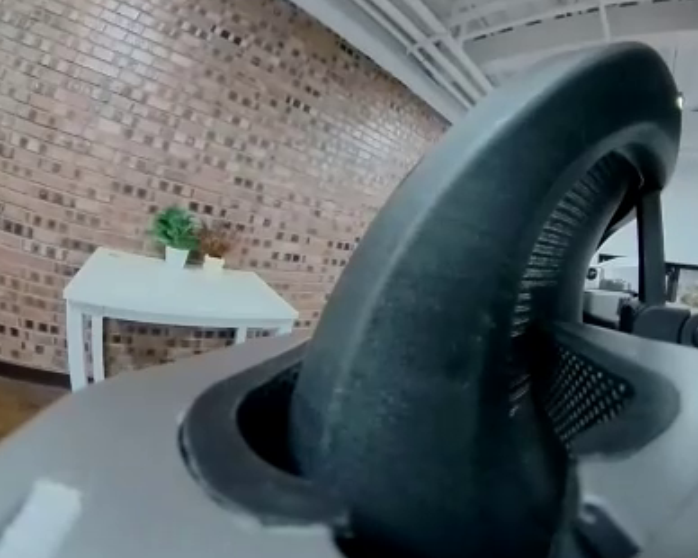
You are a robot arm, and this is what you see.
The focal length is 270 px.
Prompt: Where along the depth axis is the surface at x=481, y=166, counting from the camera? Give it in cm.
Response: 5.6 centimetres

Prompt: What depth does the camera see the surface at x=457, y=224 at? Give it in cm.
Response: 6.1 centimetres

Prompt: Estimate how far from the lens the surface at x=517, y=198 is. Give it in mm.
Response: 60 millimetres

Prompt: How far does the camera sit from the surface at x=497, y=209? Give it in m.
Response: 0.061 metres

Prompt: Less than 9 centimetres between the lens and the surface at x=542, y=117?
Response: Yes

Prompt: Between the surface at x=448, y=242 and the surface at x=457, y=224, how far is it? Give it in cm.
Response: 0.5 centimetres

